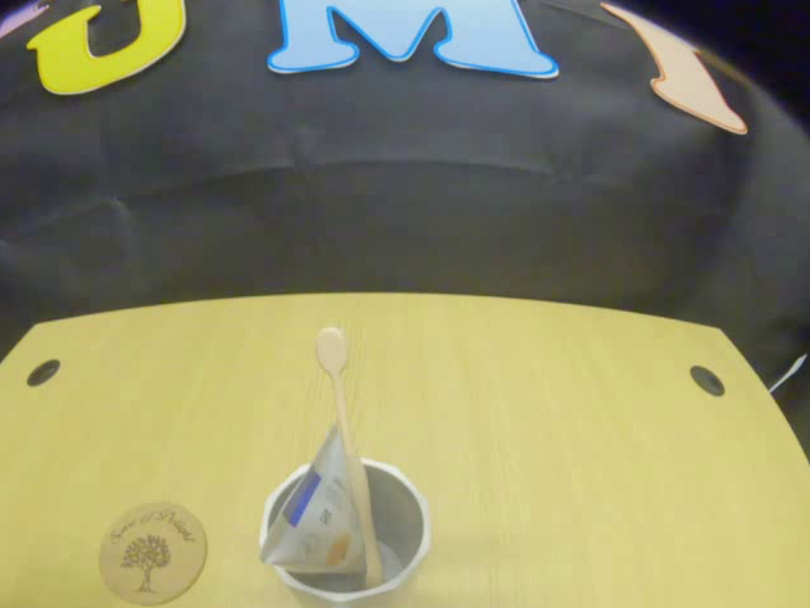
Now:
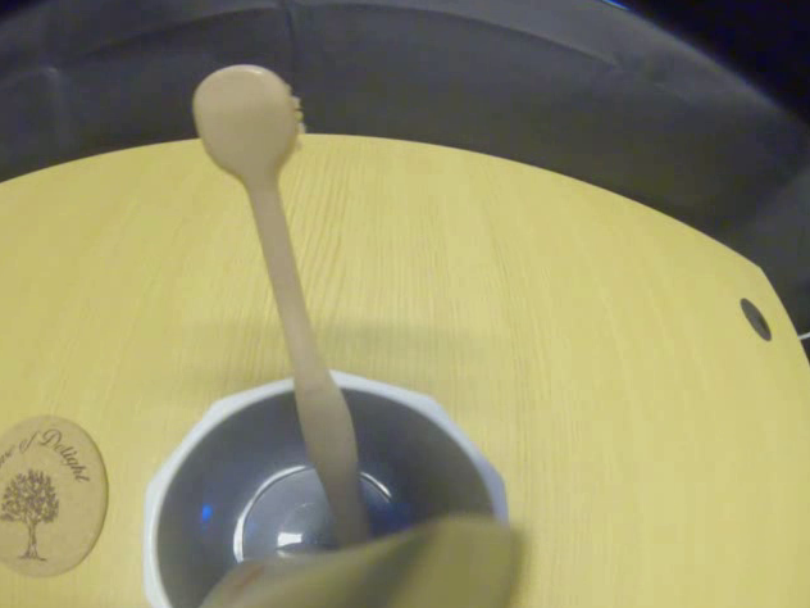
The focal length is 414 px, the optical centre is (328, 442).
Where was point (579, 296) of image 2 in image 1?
[531, 399]
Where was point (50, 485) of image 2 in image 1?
[165, 544]
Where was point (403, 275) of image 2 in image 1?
[402, 404]
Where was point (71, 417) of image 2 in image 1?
[182, 500]
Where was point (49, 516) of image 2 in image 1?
[162, 563]
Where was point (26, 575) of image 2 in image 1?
[138, 603]
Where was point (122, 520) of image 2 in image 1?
[219, 563]
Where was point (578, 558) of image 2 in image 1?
[542, 576]
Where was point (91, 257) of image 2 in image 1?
[185, 393]
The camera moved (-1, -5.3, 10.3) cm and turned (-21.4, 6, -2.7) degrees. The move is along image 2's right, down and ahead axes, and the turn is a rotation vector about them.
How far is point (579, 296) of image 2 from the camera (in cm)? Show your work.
In image 1: (531, 399)
Lens distortion: too large to triangulate
Depth by eye ≈ 22.0 cm
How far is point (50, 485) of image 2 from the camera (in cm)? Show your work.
In image 1: (165, 544)
Lens distortion: too large to triangulate
Depth by eye ≈ 17.5 cm
